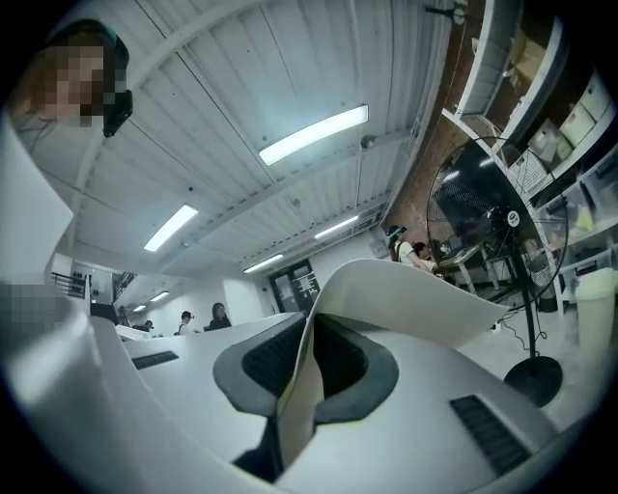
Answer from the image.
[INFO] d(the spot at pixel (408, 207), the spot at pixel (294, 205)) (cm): 277
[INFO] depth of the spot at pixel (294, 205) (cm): 287
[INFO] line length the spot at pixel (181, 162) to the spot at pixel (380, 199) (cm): 437
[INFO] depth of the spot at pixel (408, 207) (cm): 311
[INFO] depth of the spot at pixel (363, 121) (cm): 126
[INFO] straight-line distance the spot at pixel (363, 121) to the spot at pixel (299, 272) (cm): 422
